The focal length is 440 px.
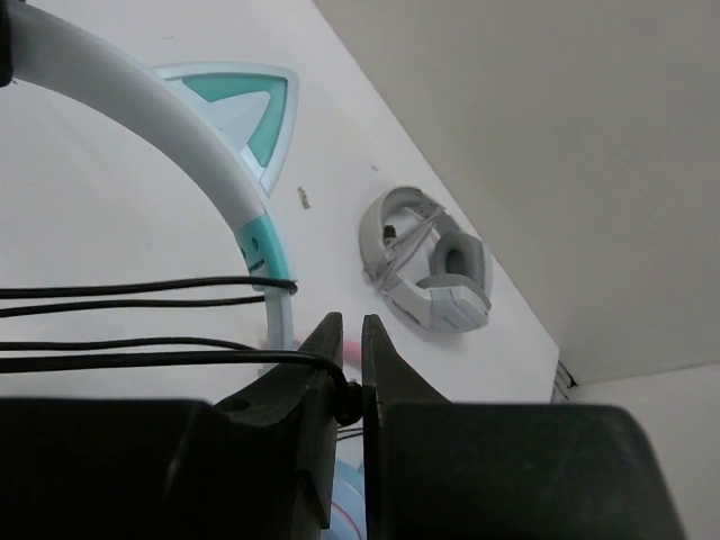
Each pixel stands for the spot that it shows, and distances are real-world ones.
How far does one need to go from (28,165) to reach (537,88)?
62.1 centimetres

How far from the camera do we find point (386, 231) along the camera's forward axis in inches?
24.61

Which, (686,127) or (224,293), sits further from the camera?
(686,127)

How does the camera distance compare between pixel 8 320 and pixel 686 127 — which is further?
pixel 686 127

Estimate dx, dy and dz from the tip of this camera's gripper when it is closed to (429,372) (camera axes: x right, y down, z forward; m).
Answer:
(0.086, 0.124, 0.447)

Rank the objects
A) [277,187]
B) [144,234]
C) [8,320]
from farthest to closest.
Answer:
[277,187], [144,234], [8,320]

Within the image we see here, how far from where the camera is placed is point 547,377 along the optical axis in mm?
816

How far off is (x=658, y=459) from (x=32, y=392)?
80.5 cm

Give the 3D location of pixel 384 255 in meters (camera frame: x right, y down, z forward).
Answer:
(0.018, -0.014, 0.559)

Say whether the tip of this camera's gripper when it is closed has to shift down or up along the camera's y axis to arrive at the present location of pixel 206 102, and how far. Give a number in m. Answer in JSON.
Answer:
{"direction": "up", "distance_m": 0.071}

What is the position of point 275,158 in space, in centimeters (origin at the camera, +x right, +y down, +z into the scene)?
(-3.2, -3.6, 14.8)

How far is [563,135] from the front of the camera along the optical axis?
0.659 metres

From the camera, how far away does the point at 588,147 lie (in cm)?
65.1

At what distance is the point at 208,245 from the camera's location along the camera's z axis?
0.447 metres

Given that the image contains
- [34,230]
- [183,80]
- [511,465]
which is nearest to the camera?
[511,465]

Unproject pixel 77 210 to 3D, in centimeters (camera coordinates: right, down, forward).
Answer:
(-25.1, -4.8, 37.4)

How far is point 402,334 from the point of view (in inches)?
23.33

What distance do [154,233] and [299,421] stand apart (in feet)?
1.329

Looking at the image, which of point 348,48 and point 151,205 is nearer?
point 151,205

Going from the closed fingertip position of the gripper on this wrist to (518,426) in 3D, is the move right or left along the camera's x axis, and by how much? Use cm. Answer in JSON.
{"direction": "right", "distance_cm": 1.7}

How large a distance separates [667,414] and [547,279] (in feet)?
0.957

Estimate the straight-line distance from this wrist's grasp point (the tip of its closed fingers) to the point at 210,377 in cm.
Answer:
29.8

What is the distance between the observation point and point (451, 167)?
0.776 meters

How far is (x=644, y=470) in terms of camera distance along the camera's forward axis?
31 mm

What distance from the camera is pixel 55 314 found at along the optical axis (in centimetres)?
33.8

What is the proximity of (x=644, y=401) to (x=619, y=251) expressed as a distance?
0.283 metres

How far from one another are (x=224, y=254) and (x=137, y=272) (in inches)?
3.46
